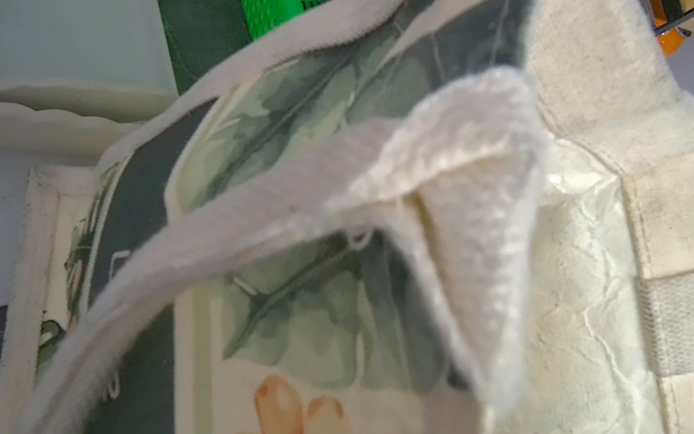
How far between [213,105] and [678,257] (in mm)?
166

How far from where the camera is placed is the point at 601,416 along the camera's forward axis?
195mm

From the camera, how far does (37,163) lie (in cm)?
27.8

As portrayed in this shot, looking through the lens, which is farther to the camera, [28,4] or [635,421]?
[28,4]

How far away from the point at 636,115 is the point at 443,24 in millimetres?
99

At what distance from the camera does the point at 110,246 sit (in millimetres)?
173

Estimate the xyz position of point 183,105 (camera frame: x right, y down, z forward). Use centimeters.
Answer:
(-4.5, -3.0, 15.9)

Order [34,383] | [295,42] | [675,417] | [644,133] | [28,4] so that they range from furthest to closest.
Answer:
[28,4] > [34,383] > [675,417] > [644,133] > [295,42]

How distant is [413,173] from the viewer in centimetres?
6.8

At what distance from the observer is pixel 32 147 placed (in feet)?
0.90

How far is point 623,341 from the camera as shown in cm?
18.9

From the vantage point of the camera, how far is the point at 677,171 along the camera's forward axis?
172 mm

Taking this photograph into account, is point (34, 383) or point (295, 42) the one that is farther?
point (34, 383)

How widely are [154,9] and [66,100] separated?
3.47 inches

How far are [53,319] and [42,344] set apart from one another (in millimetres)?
11

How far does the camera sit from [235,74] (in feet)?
0.46

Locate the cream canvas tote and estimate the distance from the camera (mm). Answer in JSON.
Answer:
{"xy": [595, 402], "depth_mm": 195}

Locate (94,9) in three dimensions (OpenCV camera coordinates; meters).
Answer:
(-0.136, -0.107, 0.315)
